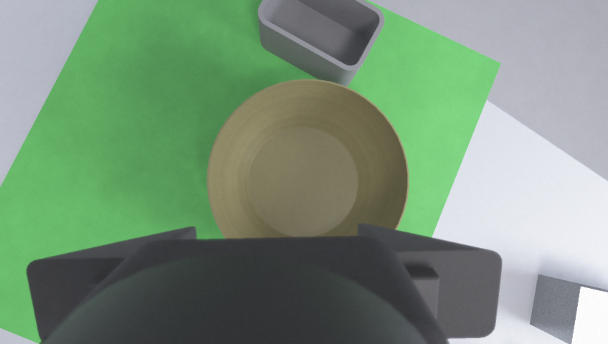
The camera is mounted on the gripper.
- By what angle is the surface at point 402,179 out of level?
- 86°.
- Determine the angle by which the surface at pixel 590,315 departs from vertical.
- 90°.
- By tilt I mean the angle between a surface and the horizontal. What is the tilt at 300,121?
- 47°.
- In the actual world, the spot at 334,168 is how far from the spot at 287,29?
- 5.2 inches.
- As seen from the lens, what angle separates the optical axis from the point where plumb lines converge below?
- 6°.
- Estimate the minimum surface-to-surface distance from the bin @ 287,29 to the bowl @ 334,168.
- 0.7 inches.
